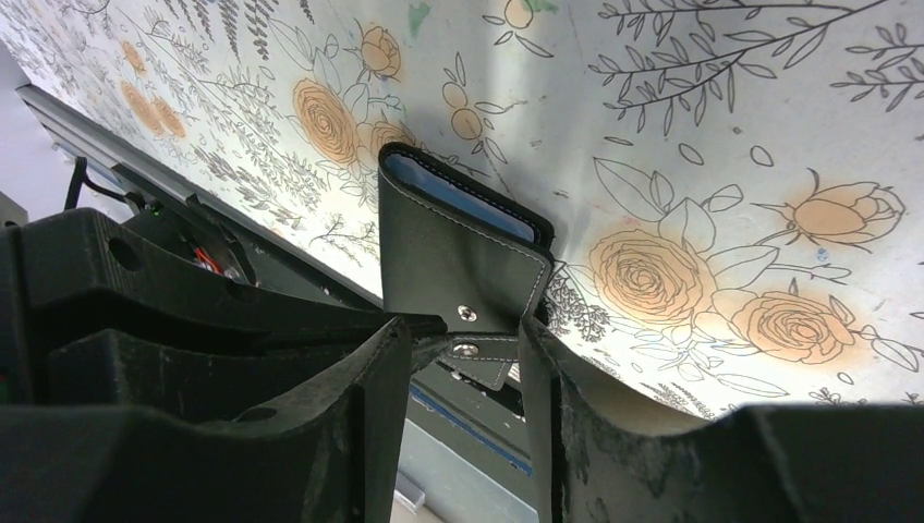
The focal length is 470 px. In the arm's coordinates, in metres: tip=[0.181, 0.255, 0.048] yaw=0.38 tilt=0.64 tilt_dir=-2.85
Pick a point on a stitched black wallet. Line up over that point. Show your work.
Stitched black wallet: at (466, 256)
Where the gripper would land: (514, 269)
Gap right in the image ≈ -0.019 m
Gap up in the image ≈ -0.003 m
Image right, in the arm's axes = (cos(yaw), sin(yaw)) = (cos(0.38), sin(0.38)) = (0.929, 0.371)
Image up, in the arm's axes = (-sin(yaw), cos(yaw)) = (-0.371, 0.929)
Move = gap right × image right + gap up × image up = -0.019 × (0.929, 0.371) + (-0.003) × (-0.371, 0.929) = (-0.017, -0.010) m
Goal = tip + move = (0.181, 0.255) + (-0.017, -0.010) = (0.164, 0.245) m
Length of the move = √((-0.017)² + (-0.010)²) = 0.01972 m
Lined up before the move (within 0.02 m)? 0.01972 < 0.02, so yes
